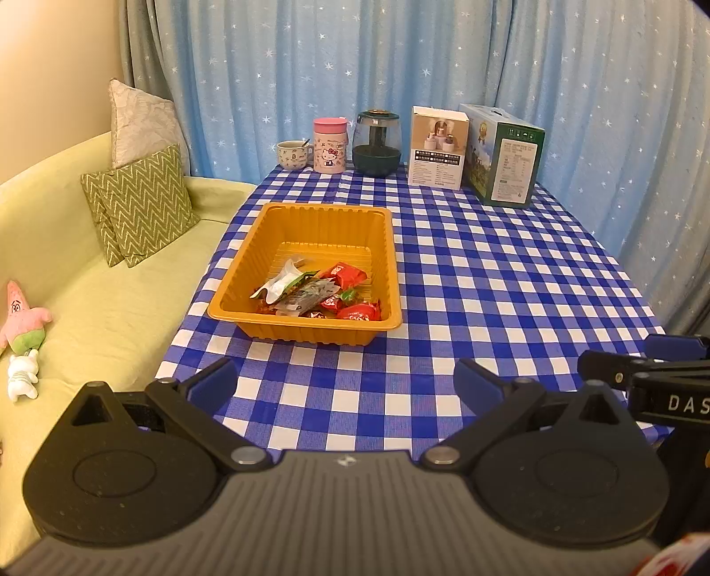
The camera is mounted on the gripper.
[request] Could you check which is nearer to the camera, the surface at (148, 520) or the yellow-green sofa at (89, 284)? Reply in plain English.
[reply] The surface at (148, 520) is closer.
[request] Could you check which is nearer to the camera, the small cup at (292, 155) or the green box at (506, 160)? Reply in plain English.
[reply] The green box is closer.
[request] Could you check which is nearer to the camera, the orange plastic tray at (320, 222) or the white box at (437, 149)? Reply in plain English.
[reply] The orange plastic tray is closer.
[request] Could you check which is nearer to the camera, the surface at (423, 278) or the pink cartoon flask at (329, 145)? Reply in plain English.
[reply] The surface at (423, 278) is closer.
